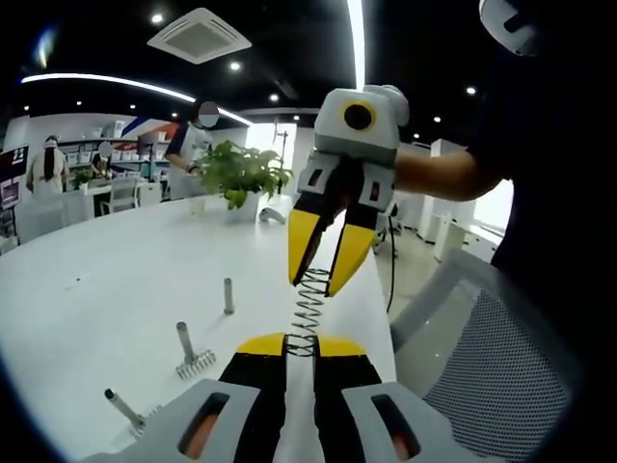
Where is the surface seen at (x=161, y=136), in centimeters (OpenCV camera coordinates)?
(-348.0, -247.9, 354.8)

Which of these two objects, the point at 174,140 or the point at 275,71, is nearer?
the point at 174,140

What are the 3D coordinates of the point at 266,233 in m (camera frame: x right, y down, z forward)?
(-0.132, -0.017, 0.686)

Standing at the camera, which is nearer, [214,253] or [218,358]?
[218,358]

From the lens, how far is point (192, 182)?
1266mm

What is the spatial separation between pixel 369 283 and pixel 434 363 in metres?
0.240

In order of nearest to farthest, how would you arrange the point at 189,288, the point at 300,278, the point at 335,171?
the point at 300,278 → the point at 335,171 → the point at 189,288

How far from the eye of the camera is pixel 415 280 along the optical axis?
2.513m

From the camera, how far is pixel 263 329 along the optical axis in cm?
26.2

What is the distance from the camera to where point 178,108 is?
3.625 meters

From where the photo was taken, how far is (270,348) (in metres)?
0.083

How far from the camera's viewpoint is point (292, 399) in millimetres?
160

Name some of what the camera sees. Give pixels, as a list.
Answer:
- spring [309,306]

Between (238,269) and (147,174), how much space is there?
378.5 centimetres

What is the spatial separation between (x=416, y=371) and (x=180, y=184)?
1587 millimetres

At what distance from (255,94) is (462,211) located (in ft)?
17.724

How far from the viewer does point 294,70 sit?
276.4 centimetres

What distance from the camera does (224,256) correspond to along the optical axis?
0.474 metres
